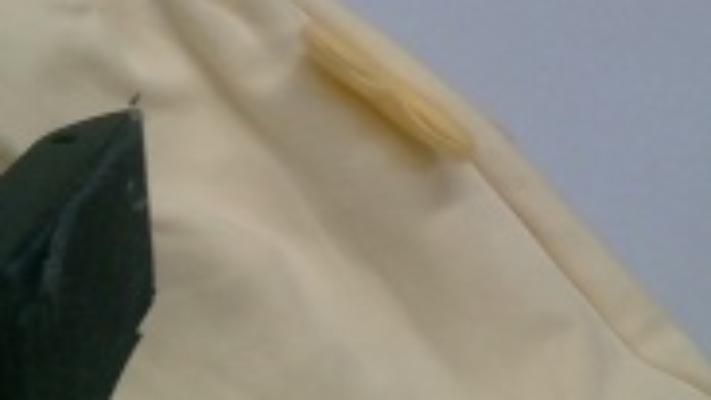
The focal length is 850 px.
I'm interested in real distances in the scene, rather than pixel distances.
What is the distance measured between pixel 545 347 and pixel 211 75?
0.109 metres

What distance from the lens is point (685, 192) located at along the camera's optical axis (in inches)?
11.07

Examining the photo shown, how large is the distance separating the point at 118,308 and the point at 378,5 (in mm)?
215

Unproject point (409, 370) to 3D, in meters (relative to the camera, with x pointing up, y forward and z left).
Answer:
(-0.039, 0.198, -0.013)

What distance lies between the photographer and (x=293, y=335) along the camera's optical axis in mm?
190

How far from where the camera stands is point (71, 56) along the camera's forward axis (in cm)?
20.5

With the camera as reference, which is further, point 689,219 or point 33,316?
point 689,219

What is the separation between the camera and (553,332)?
0.207m

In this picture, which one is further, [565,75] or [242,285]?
[565,75]

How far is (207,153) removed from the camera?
0.694 ft

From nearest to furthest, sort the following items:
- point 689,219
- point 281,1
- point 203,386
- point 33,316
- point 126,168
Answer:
point 33,316
point 126,168
point 203,386
point 281,1
point 689,219

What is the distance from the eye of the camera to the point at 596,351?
0.209 metres

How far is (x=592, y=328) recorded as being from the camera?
213 millimetres

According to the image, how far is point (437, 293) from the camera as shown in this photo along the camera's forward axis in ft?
0.685

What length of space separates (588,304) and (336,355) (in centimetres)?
7.2

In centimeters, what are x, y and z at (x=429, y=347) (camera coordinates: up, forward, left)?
(-3.5, 20.4, -1.8)

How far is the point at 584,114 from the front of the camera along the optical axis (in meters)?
0.288

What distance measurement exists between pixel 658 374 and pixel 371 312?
76mm

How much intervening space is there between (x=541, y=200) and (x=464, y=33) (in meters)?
0.079

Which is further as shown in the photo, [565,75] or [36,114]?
[565,75]

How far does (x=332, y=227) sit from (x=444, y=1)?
124 millimetres

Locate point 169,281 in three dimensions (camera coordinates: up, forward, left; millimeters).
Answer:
(-18, 190, 42)

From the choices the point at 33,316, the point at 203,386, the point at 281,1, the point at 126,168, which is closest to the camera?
the point at 33,316
